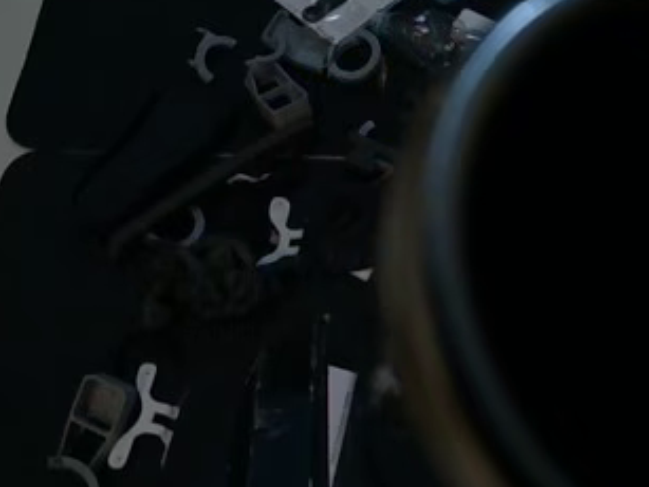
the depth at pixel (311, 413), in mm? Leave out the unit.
80
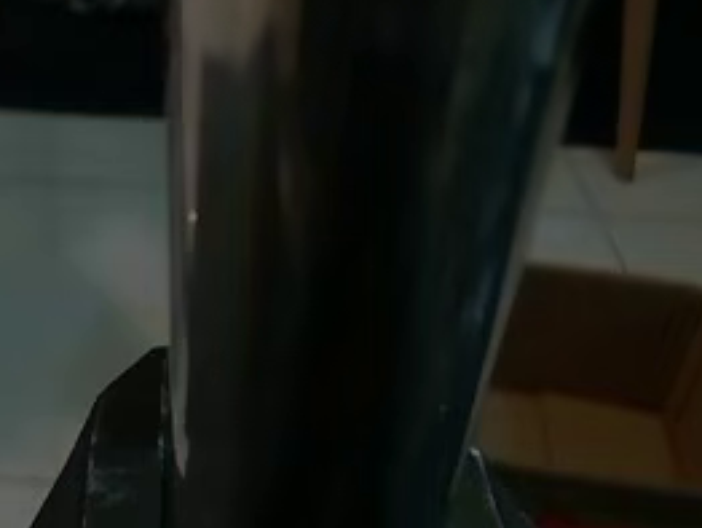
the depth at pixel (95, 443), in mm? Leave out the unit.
77
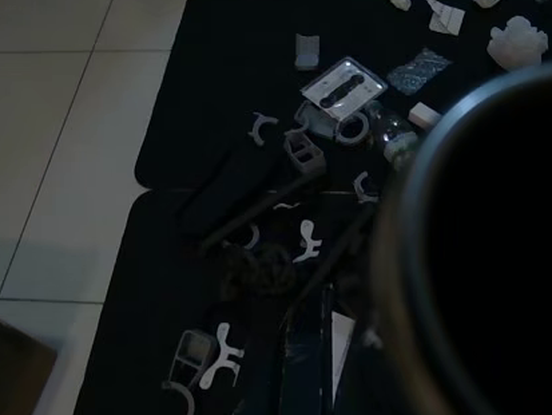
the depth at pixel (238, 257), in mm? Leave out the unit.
751
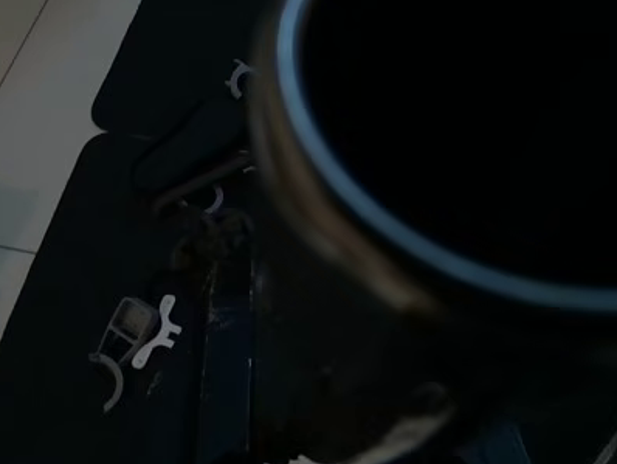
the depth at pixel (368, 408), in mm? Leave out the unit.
68
